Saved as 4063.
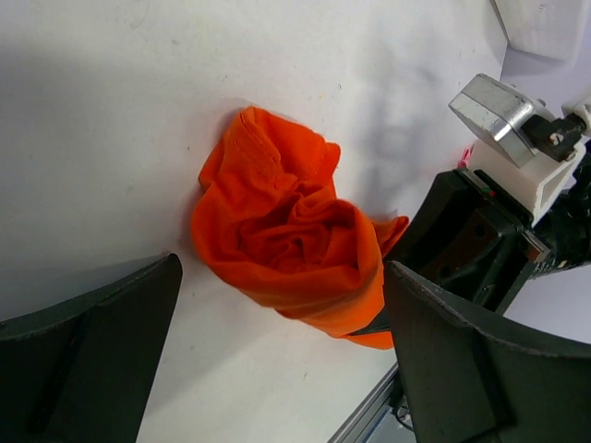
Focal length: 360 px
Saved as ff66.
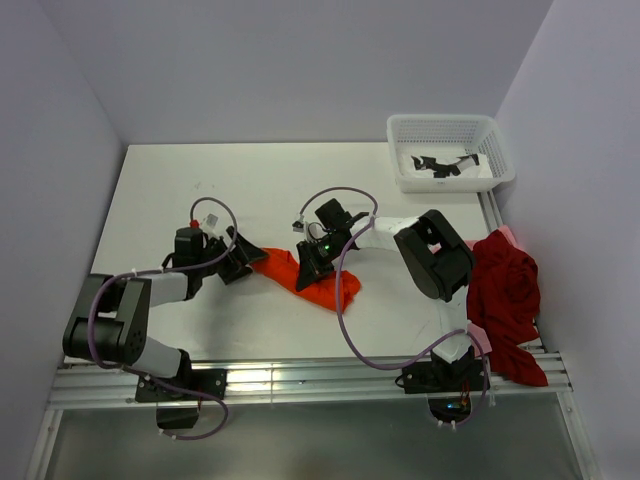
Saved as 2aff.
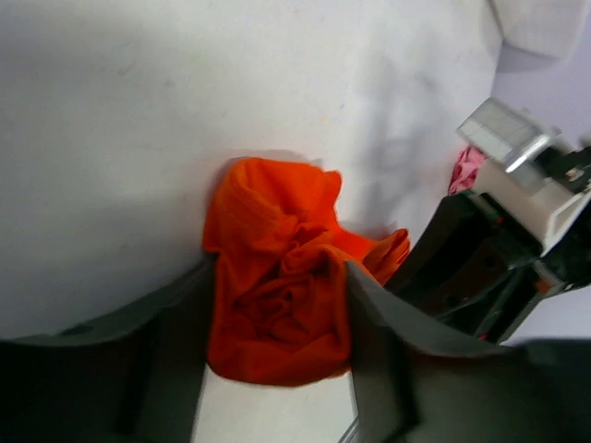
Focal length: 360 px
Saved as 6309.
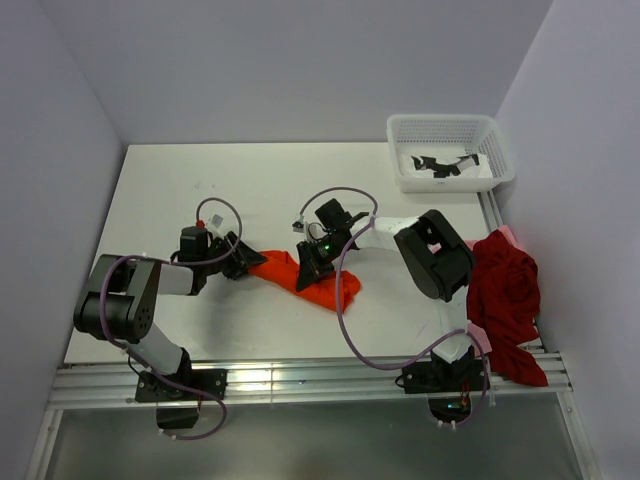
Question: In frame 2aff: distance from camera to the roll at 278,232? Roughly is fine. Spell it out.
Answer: Fourteen centimetres.

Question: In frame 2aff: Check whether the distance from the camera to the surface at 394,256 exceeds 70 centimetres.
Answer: No.

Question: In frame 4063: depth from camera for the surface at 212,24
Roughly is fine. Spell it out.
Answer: Fourteen centimetres.

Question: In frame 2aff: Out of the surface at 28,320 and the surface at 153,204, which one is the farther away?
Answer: The surface at 153,204.

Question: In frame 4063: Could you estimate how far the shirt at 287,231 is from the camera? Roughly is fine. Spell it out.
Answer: Fifteen centimetres.

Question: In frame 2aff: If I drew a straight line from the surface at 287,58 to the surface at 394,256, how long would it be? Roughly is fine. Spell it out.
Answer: Twenty centimetres.

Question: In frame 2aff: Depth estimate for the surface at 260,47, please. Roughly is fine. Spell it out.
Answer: Fifteen centimetres.

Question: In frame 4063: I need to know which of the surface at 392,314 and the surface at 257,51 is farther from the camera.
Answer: The surface at 257,51.

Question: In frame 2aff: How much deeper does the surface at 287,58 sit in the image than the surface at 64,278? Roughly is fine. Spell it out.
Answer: Six centimetres.

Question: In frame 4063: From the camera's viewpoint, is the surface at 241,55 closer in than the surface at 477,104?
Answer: Yes.

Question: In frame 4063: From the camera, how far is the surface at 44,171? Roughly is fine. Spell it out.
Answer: Eleven centimetres.

